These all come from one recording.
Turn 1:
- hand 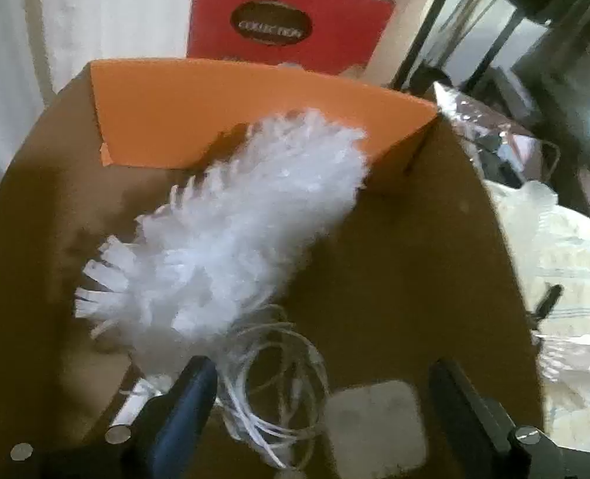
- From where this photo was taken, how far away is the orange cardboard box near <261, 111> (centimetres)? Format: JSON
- {"estimate_cm": 22.1}
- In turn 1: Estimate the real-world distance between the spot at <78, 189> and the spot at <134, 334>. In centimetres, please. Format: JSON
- {"estimate_cm": 12.4}
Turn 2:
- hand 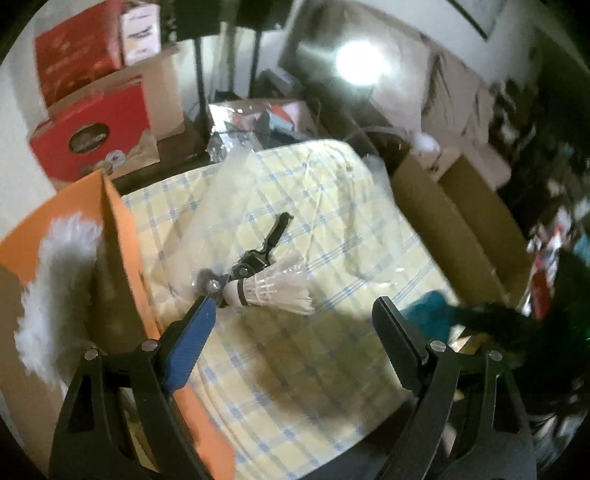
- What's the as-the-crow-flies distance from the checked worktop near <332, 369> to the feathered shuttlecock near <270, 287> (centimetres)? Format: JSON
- {"estimate_cm": 11.4}
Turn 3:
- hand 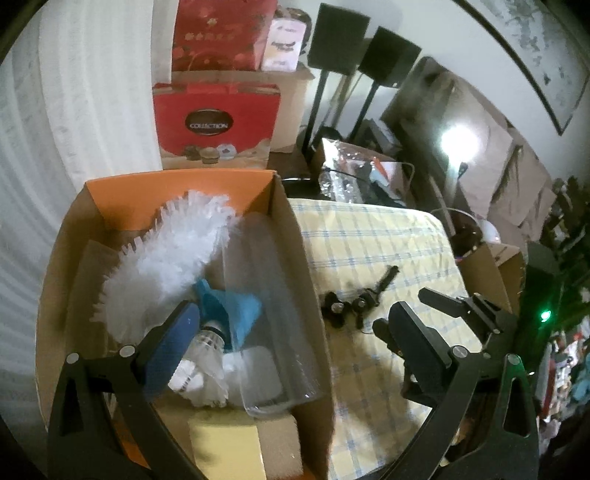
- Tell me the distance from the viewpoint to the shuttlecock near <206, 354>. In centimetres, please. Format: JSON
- {"estimate_cm": 15.5}
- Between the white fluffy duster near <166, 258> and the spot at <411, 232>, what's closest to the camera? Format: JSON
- {"estimate": "white fluffy duster near <166, 258>"}
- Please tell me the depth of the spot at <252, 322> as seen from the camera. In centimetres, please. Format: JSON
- {"estimate_cm": 19.9}
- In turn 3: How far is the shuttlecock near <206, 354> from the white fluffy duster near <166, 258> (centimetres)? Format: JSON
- {"estimate_cm": 9.3}
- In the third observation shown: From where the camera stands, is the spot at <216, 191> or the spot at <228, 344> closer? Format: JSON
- {"estimate": "spot at <228, 344>"}
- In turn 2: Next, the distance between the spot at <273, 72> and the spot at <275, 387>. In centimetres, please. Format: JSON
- {"estimate_cm": 104.9}
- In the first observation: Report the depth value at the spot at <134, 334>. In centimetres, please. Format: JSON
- {"estimate_cm": 13.9}
